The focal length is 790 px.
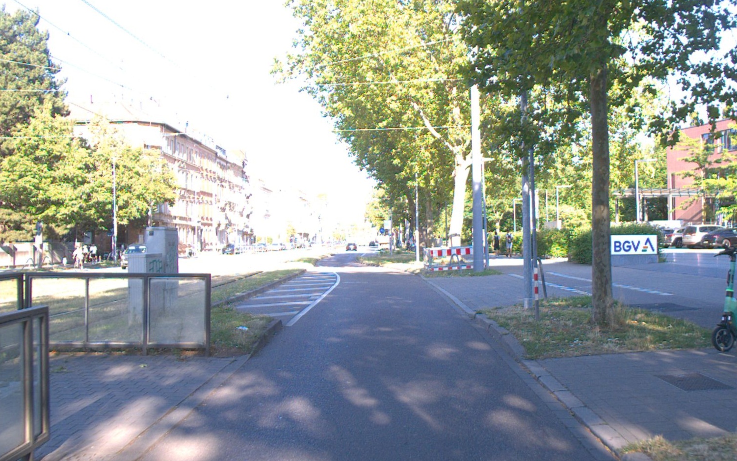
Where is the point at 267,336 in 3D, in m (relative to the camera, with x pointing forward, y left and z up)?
(10.93, 1.37, -1.38)

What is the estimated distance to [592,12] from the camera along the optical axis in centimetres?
838

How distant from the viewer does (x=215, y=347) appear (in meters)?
9.73

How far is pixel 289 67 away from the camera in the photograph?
38.2 m

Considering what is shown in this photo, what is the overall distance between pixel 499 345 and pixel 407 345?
1254mm

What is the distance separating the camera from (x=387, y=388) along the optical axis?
7.72 m

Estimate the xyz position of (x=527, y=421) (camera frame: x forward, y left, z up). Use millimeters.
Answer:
(6320, -1278, -1462)

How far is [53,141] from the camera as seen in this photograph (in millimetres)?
55709

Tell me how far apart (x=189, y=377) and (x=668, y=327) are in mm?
6856

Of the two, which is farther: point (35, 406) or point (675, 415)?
point (675, 415)

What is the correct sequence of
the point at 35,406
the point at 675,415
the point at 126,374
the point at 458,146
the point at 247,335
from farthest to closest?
the point at 458,146 → the point at 247,335 → the point at 126,374 → the point at 675,415 → the point at 35,406

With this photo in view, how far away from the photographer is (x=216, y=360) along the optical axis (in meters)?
9.39

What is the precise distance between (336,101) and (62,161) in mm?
26385

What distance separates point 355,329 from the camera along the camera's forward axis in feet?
40.7

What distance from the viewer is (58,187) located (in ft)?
181

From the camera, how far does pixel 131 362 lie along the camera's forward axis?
29.9ft

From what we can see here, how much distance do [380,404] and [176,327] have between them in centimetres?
570

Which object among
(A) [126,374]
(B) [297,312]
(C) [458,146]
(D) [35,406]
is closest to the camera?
(D) [35,406]

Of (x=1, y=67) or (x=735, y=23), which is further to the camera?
(x=1, y=67)

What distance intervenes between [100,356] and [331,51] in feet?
91.1

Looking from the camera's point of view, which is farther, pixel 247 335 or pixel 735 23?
pixel 735 23

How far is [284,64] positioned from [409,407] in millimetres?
33295

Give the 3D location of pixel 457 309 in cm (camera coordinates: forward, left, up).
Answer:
(1626, -182, -154)
